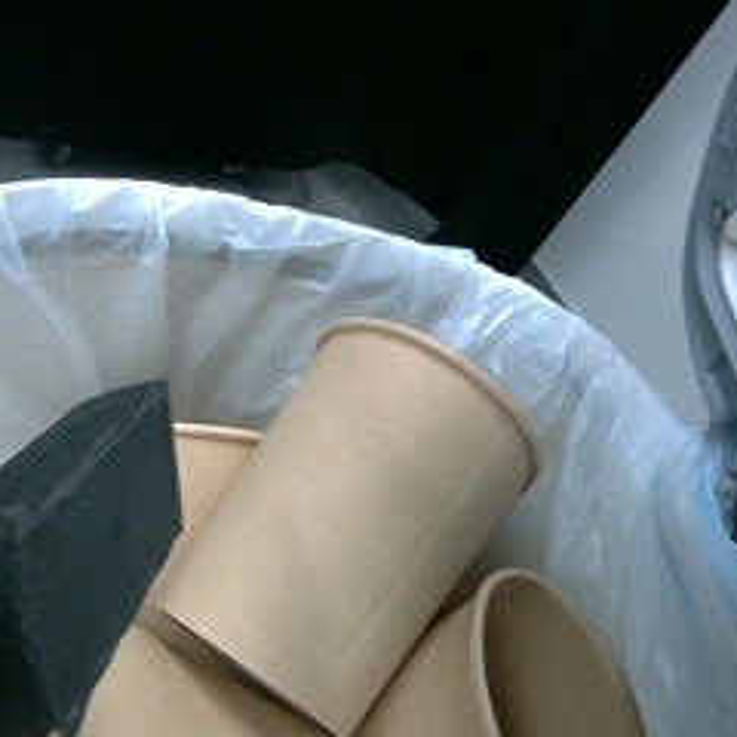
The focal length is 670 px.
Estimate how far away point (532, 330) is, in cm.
20.7
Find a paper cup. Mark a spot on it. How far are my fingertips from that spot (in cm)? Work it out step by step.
Where the fingertips would meet: pixel (453, 407), depth: about 11.2 cm
Paper cup: pixel (391, 468), depth: about 15.0 cm
Ahead = object depth - fingertip depth = 15.0 - 11.2 = 3.8 cm
Right of the fingertips: about -1.1 cm
Down from the fingertips: about 1.6 cm
Total distance = sqrt(ahead^2 + right^2 + down^2) = sqrt(3.8^2 + (-1.1)^2 + 1.6^2) = 4.3 cm
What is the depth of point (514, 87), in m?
1.438
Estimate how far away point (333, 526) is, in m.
0.143
